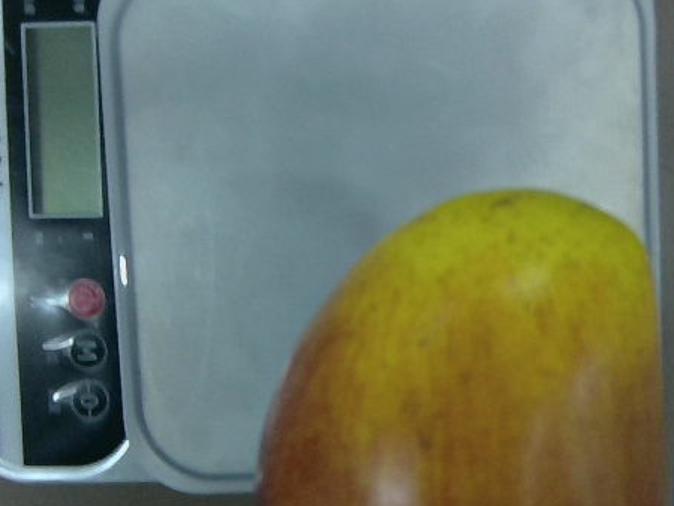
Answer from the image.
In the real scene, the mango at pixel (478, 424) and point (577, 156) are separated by 10 cm, point to point.
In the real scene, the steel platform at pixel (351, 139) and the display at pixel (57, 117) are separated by 8 cm, point to point.
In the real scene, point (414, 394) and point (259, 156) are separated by 10 cm, point to point.
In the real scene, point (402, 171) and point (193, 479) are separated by 10 cm, point to point.
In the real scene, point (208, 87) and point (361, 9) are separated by 4 cm, point to point.
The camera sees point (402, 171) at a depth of 18 cm.
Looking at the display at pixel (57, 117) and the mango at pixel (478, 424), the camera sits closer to the mango.
